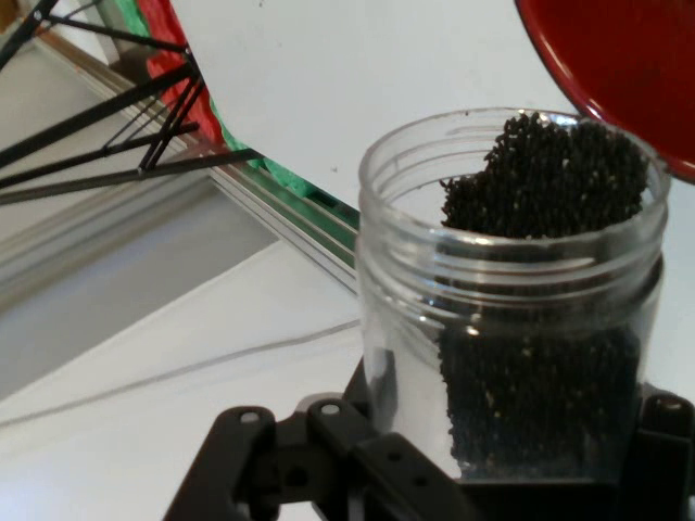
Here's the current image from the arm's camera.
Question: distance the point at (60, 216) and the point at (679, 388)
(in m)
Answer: around 1.000 m

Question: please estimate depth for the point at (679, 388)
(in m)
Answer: around 0.379 m

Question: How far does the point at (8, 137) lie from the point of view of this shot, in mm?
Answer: around 1756 mm

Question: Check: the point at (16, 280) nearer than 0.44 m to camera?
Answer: nope

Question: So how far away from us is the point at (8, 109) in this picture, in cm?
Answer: around 193.7 cm

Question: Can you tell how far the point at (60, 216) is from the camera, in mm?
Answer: around 1107 mm

